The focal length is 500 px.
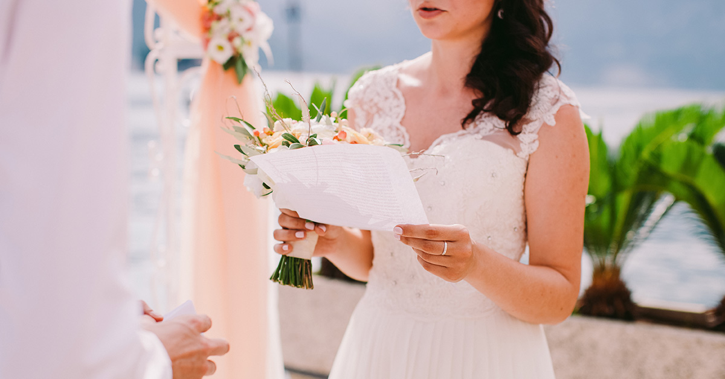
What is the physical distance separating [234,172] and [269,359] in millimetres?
973

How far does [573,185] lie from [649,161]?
2.46 meters

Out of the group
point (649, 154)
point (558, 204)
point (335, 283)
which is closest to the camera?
point (558, 204)

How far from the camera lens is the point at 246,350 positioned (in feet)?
8.15

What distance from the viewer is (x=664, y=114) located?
361 cm

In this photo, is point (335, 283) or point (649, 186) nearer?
point (649, 186)

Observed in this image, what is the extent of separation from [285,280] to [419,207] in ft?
1.83

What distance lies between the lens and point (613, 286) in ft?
11.8

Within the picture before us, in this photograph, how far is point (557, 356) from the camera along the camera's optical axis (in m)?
3.35

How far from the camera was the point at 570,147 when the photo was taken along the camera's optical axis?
1.32 m

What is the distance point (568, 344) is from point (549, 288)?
7.83 feet

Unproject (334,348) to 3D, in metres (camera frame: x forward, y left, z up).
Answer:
(3.83, 0.21, -1.22)

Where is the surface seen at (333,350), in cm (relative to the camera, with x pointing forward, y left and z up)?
(382, 22, -123)

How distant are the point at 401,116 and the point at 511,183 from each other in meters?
0.42

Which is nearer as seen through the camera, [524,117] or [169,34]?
[524,117]

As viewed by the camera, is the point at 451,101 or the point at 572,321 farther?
the point at 572,321

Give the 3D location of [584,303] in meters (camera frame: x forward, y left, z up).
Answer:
(3.67, -1.63, -0.84)

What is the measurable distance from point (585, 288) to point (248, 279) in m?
2.57

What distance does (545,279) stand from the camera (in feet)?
4.22

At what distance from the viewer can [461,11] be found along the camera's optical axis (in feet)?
4.56

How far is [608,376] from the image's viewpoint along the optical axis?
3225mm

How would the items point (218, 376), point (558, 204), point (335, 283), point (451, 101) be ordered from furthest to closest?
point (335, 283) → point (218, 376) → point (451, 101) → point (558, 204)

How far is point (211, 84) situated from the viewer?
7.87 ft
